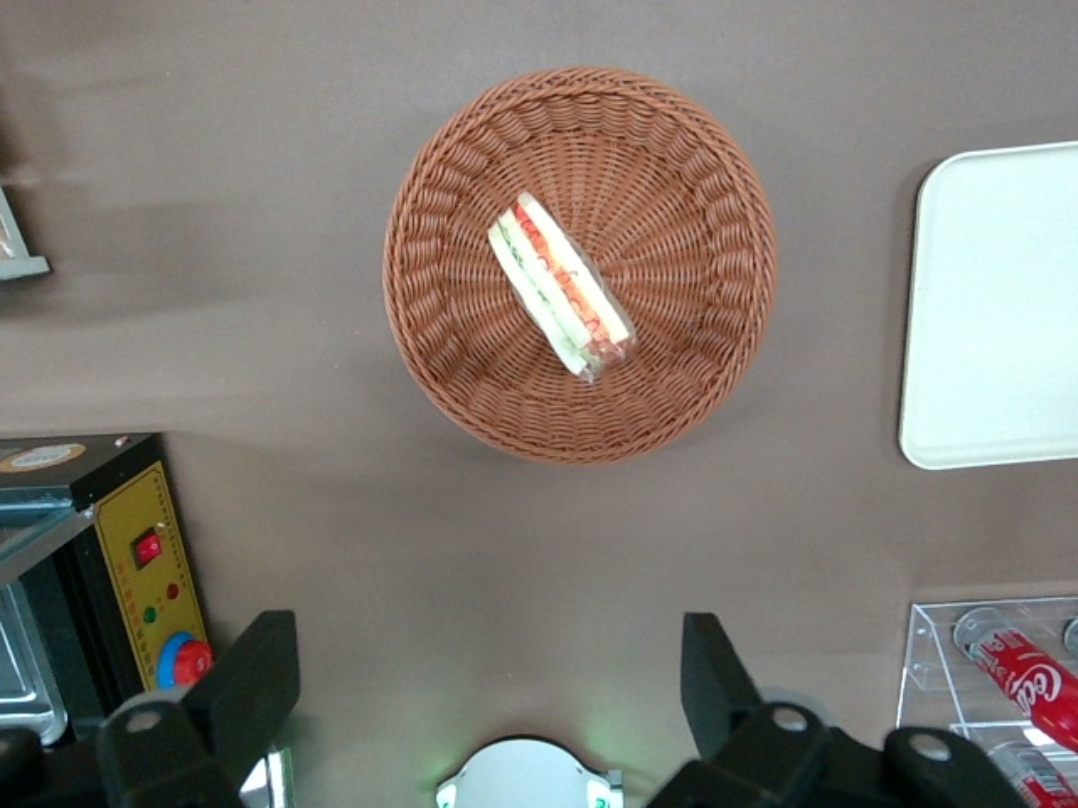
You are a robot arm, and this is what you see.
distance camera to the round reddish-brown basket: 50.1 cm.
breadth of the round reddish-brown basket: 28.6 cm.
